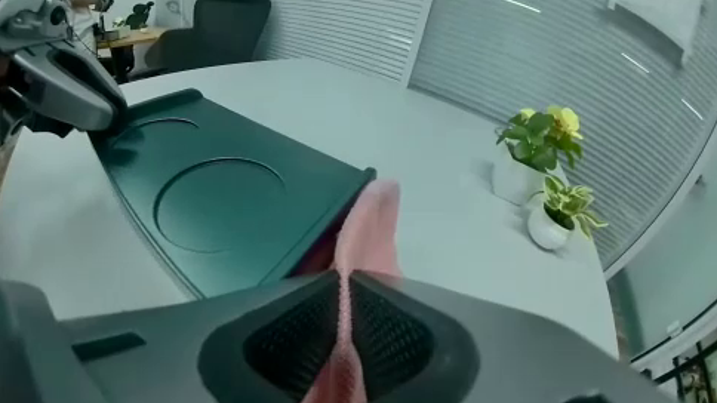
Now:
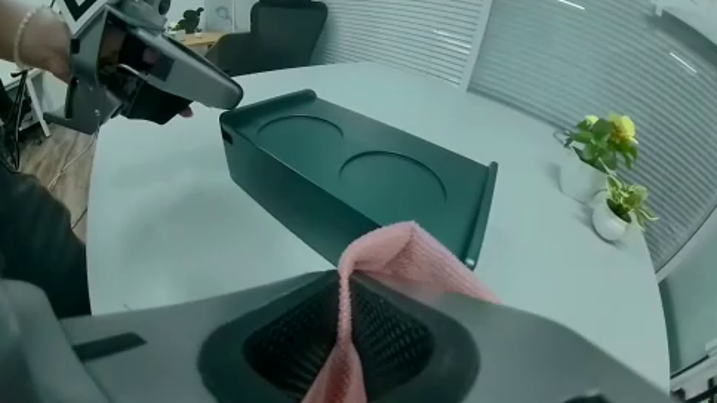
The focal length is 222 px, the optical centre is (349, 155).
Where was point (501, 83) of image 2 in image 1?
[444, 80]
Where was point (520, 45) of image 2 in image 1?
[464, 41]
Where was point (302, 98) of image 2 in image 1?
[186, 98]
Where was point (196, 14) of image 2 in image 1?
[145, 8]
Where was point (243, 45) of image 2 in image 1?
[186, 41]
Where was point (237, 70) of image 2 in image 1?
[173, 67]
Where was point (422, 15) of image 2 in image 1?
[366, 11]
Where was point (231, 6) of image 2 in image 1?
[180, 0]
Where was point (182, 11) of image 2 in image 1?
[132, 5]
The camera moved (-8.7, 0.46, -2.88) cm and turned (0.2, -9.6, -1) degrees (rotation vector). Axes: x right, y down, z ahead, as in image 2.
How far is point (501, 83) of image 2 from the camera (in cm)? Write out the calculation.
In image 1: (444, 80)
Lens distortion: too large to triangulate
Depth by eye ≈ 66.1 cm
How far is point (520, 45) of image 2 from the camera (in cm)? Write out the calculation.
In image 1: (464, 41)
Lens distortion: too large to triangulate
Depth by eye ≈ 57.3 cm
